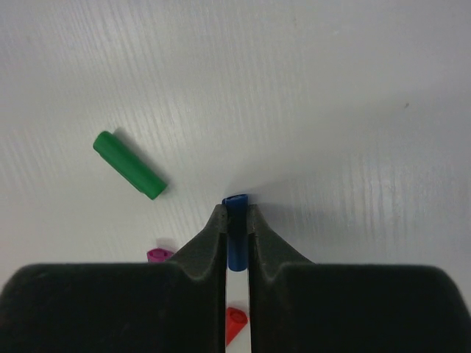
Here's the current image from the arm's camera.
Operator: Treating the picture as a map oriented with south at the top, which is further south: the red cap at (x=236, y=318) or the green cap at (x=112, y=150)?
Robot: the green cap
Operator: After rotating the image 180 degrees, is the green cap at (x=112, y=150) on the right or left of the red cap at (x=236, y=318)?
Robot: right
Operator: Suppose the green cap at (x=112, y=150) is to be moved into the red cap at (x=236, y=318)'s column of the photo. Is the needed shift toward the right?
Robot: yes
